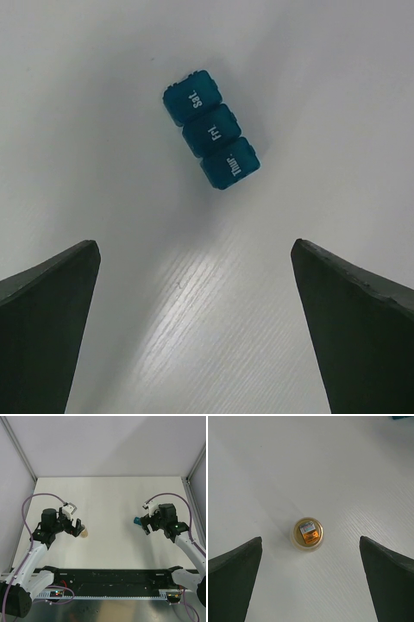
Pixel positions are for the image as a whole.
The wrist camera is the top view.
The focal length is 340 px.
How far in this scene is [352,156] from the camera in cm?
29.5

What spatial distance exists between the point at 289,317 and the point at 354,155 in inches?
5.94

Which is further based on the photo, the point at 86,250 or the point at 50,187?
the point at 50,187

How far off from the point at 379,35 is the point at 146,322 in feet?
1.03

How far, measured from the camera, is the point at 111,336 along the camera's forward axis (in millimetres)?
270

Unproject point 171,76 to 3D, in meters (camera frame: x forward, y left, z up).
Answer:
(0.270, 0.029, 0.105)

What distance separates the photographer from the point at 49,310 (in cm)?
10.1

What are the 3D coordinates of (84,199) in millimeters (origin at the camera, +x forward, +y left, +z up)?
(263, 97, 6)

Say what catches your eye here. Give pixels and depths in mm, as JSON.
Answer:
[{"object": "containers", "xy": [211, 142], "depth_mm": 254}]

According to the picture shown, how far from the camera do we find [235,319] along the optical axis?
285 mm

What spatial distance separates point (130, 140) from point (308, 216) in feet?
0.53

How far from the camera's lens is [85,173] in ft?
0.86

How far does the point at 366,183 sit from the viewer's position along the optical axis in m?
0.30

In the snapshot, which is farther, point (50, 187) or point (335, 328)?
point (50, 187)

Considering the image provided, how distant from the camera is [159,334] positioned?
276mm

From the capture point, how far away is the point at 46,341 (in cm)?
9.9

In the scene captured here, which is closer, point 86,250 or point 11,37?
point 86,250

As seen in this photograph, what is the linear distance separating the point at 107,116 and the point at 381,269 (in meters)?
0.27
